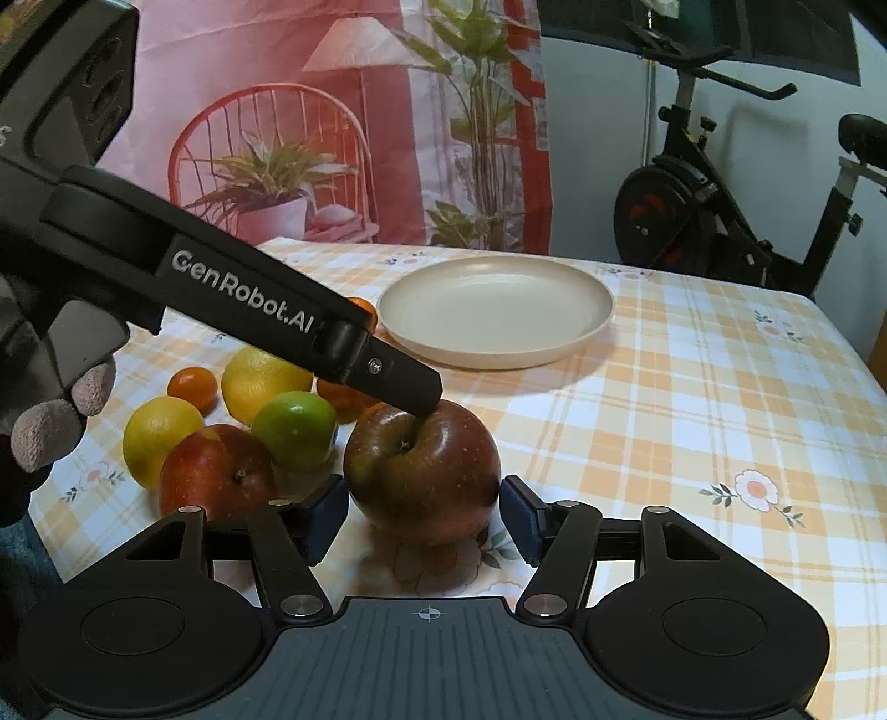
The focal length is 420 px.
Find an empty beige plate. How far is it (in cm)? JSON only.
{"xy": [499, 316], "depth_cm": 34.9}
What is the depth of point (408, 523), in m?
0.128
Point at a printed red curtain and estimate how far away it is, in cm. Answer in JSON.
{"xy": [333, 139], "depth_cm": 70.4}
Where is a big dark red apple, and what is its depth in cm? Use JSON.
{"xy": [424, 471], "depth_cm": 12.6}
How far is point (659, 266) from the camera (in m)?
1.199
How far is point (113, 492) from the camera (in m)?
0.224
